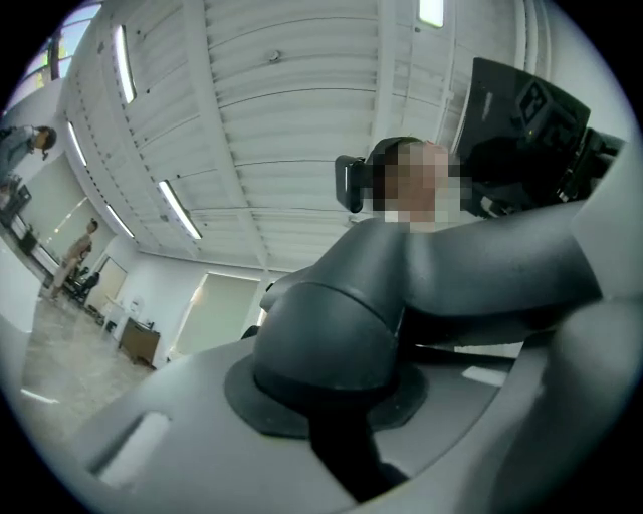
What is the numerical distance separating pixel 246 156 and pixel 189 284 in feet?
10.40

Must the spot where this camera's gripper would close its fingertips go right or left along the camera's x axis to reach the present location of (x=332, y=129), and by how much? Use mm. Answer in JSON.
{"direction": "right", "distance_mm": 107}

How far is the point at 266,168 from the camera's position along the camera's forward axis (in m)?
1.62

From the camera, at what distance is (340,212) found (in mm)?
1953

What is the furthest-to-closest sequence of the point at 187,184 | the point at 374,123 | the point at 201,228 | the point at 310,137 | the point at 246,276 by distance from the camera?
1. the point at 246,276
2. the point at 201,228
3. the point at 187,184
4. the point at 310,137
5. the point at 374,123

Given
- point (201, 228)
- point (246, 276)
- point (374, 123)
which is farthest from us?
point (246, 276)

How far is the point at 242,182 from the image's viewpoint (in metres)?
1.79

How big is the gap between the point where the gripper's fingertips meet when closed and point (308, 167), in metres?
1.81

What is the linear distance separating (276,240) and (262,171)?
1.22m

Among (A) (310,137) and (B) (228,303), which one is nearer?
(A) (310,137)

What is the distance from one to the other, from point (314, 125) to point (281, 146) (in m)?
0.42

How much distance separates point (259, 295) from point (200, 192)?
2113 mm

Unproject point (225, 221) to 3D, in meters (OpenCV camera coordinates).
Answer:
(-1.624, -0.572, 2.329)

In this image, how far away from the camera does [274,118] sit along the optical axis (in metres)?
1.19

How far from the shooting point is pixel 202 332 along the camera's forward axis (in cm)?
230.5

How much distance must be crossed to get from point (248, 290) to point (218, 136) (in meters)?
2.71

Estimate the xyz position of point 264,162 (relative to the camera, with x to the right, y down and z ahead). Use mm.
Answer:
(-653, -1090, 1565)

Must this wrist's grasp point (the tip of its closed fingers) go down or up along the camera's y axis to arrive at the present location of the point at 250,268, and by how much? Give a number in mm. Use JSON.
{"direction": "down", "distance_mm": 262}

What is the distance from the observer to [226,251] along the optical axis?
9.841 ft

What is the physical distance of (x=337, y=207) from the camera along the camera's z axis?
1.95 m

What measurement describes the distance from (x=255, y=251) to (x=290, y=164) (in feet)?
5.46

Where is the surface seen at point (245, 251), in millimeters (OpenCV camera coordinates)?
(-1516, -64, 2901)

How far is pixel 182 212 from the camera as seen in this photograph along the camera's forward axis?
1.80 meters

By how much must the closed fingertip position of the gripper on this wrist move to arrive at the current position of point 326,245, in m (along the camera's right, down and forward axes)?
(0.087, -0.208, 2.423)

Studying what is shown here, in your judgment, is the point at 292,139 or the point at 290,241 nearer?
the point at 292,139

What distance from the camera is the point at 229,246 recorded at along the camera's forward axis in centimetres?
285.5

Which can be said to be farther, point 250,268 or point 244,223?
point 250,268
